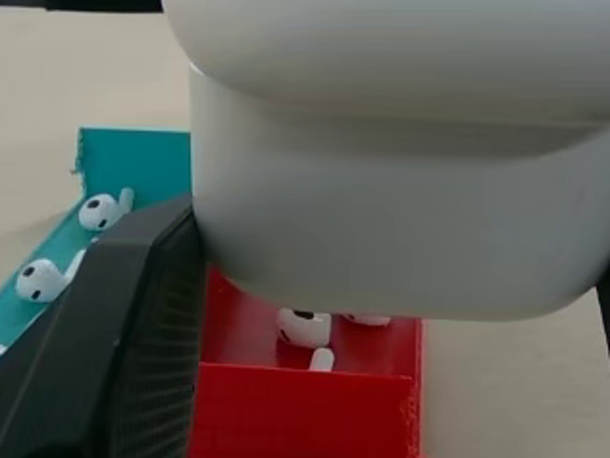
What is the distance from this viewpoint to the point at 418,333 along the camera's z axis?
23.8 centimetres

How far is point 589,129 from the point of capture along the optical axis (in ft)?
0.256

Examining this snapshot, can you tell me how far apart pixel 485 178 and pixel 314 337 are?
0.566 ft

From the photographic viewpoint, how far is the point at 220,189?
0.086 m

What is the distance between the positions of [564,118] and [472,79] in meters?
0.011

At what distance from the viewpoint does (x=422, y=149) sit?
0.080m

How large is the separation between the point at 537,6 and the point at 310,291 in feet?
0.137

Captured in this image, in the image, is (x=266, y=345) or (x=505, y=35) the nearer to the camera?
(x=505, y=35)

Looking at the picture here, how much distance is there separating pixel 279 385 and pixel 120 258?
0.389 ft

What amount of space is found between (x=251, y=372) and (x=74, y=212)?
17.3cm

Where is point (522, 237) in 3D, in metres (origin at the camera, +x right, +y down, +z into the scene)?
(0.024, 0.001, 0.084)

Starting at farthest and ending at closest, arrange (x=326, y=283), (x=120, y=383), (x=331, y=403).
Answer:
1. (x=331, y=403)
2. (x=326, y=283)
3. (x=120, y=383)

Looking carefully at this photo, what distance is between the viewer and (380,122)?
0.079 m

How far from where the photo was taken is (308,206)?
0.085 m

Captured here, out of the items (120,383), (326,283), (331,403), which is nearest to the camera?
(120,383)

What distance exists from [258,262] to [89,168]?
276 mm

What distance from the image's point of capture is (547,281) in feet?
0.283

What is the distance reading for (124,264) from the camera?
78 mm

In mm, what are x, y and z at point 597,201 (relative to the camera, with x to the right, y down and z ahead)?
(32, -3, 82)

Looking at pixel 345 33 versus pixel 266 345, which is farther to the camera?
pixel 266 345

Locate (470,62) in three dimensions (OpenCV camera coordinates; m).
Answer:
(0.015, -0.016, 0.069)

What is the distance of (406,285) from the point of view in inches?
3.50

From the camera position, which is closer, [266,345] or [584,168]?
[584,168]
